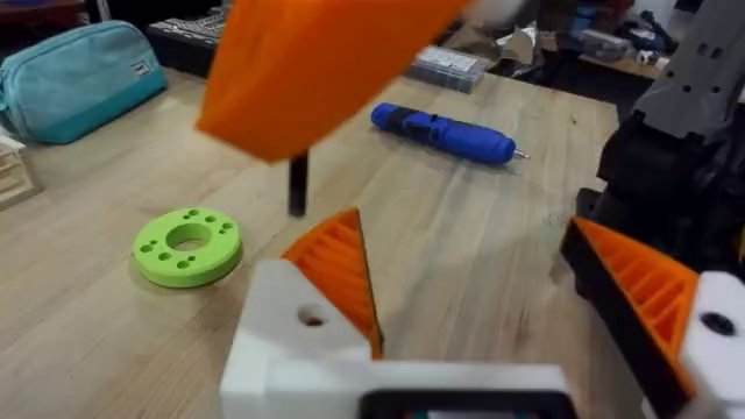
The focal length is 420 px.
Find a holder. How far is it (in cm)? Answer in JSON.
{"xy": [217, 249], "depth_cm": 36.5}
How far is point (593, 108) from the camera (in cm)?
80.1
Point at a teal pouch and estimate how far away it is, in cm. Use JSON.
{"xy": [76, 70], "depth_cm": 50.8}
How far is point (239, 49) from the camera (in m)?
0.09
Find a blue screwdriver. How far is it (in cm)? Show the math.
Pixel: (442, 132)
Endpoints: (370, 117), (523, 155)
Size in pixels = sqrt((523 - 370)**2 + (155 - 117)**2) = 158 px
Physical size ~ 22.8 cm
Distance = focal length * physical size / size in pixels = 420 * 22.8 / 158 = 60.6 cm
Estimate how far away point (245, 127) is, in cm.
8.8
